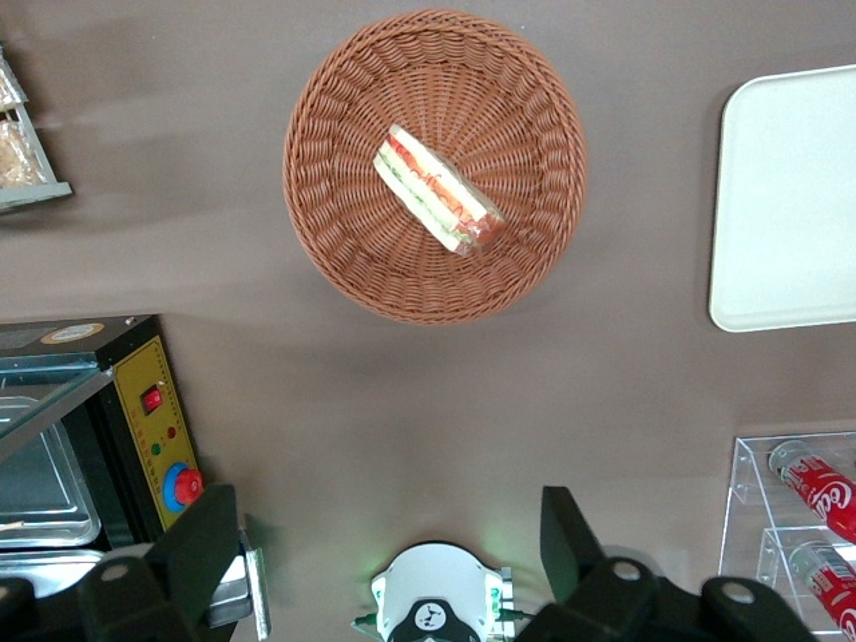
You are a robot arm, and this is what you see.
Find the true width of the sandwich. Reply in plain English. It measures about 5.2 centimeters.
will need to grip the round reddish-brown wicker basket, how wide is it
Reply in plain English. I'd put it at 29.0 centimeters.
Give me the depth of the flat cream tray. Reply in plain English. Around 54.2 centimeters.
Which object has the greater depth, the yellow panel or the sandwich? Reply in plain English. I think the yellow panel.
